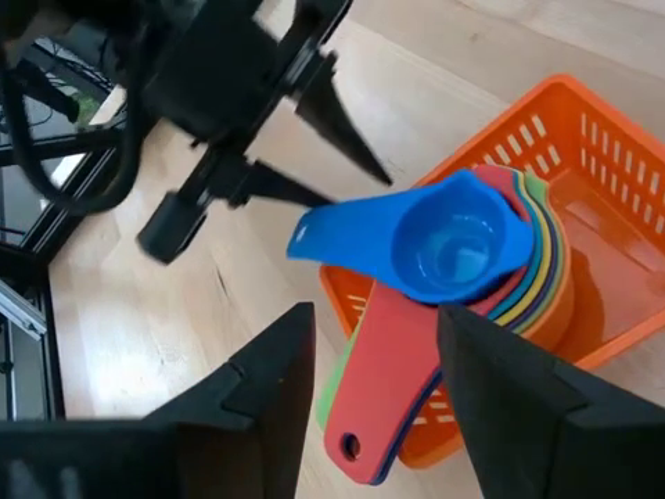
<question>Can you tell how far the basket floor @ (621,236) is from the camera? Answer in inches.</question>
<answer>8.4 in</answer>
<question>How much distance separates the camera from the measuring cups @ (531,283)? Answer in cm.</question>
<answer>16.2 cm</answer>
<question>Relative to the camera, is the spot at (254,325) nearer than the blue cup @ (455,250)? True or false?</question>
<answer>False</answer>
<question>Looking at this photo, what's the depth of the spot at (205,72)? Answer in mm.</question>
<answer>194 mm</answer>
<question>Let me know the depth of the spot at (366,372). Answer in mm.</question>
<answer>180 mm</answer>
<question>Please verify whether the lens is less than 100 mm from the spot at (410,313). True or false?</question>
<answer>False</answer>
